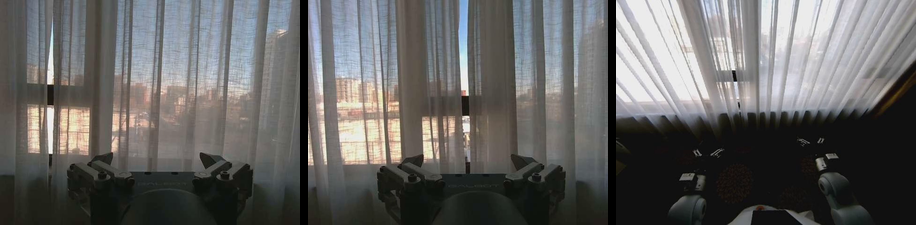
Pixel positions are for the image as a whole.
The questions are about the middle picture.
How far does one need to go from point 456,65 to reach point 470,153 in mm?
430

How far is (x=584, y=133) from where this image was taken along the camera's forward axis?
90.2cm

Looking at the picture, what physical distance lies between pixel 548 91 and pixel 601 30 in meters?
0.381

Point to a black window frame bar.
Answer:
[466, 105]

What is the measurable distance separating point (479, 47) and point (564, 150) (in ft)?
2.112

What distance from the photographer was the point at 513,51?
0.881 meters

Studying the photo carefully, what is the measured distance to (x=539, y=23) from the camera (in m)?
0.881

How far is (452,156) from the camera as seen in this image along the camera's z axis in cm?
91.7

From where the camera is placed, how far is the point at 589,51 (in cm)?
89.5

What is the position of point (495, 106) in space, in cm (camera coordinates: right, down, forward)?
(18.2, -2.6, 90.0)

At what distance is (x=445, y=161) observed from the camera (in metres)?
0.910

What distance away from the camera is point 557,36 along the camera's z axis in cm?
89.5

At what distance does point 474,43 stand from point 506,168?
620 millimetres

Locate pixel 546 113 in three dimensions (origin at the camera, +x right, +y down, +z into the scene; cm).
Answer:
(43.3, 0.3, 90.8)

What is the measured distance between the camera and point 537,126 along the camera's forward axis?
899 millimetres
